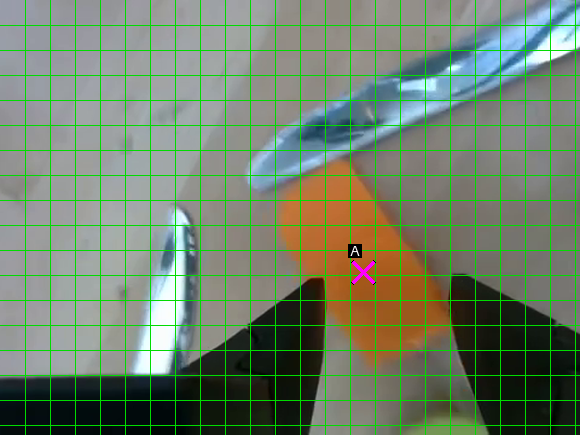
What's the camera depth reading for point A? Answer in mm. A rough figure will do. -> The range from the camera to point A is 116 mm.
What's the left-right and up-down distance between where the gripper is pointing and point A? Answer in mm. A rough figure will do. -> The sideways and vertical offset from the gripper's axis to point A is 6 mm to the left and 2 mm up.
